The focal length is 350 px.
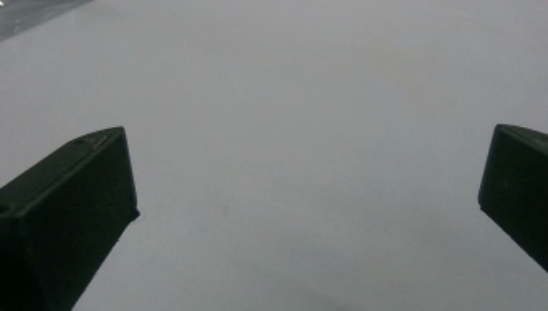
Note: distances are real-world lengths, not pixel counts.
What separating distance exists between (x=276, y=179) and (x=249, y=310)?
71mm

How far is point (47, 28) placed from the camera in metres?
0.38

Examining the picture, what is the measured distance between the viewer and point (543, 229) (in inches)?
2.84

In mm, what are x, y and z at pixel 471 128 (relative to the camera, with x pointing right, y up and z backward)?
(121, 17, -210)

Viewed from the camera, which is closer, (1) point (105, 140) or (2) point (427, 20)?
(1) point (105, 140)

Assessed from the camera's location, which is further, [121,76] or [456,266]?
[121,76]

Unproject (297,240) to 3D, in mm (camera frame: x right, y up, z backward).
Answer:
(11, -40, -165)

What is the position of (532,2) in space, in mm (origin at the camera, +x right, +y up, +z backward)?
(250, 148, -326)

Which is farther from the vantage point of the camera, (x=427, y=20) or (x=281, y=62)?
(x=427, y=20)

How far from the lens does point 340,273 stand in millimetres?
152

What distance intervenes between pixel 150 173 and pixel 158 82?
101 millimetres

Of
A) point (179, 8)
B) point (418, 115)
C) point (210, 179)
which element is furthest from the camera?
point (179, 8)

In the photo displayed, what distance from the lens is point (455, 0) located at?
1.121ft

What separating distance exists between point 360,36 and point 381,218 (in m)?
0.19

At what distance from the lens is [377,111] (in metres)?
0.23

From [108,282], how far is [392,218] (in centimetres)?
13.4

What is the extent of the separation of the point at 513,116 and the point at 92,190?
237 millimetres

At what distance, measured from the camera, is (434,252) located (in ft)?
0.51

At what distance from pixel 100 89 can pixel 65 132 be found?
0.175ft

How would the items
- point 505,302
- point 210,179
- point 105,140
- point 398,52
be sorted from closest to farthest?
point 105,140 < point 505,302 < point 210,179 < point 398,52

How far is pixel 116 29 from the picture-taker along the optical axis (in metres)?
0.36

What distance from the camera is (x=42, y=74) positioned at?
30.5 centimetres

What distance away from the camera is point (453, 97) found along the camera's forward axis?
0.763 ft
